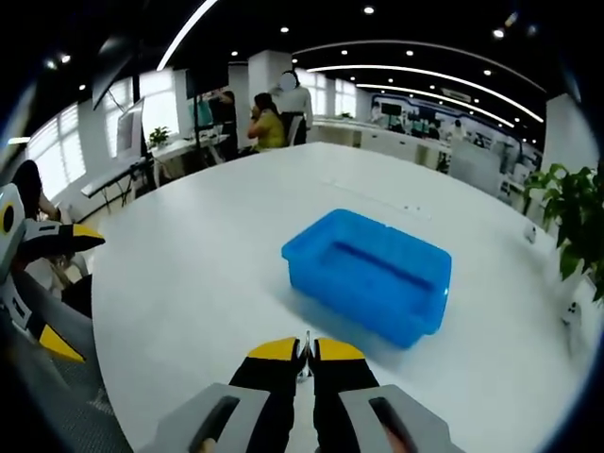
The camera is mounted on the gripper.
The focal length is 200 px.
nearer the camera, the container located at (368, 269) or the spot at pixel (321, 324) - The spot at pixel (321, 324).
